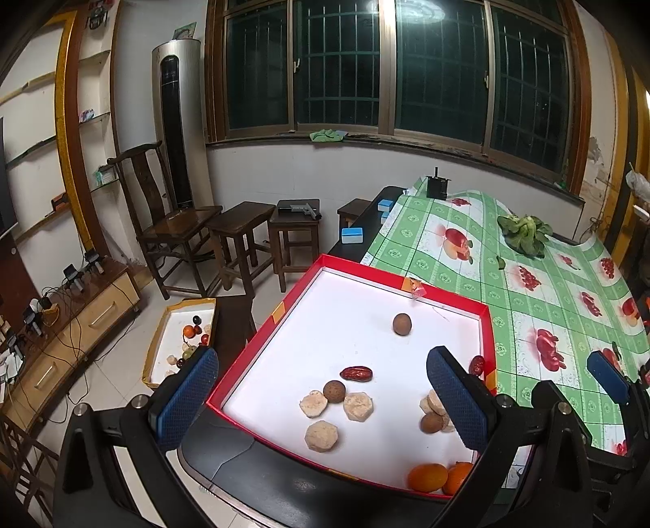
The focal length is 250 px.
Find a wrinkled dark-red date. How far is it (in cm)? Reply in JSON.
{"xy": [353, 373], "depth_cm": 22.8}
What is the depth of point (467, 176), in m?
1.15
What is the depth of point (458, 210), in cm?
50.3
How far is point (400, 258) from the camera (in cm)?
40.1
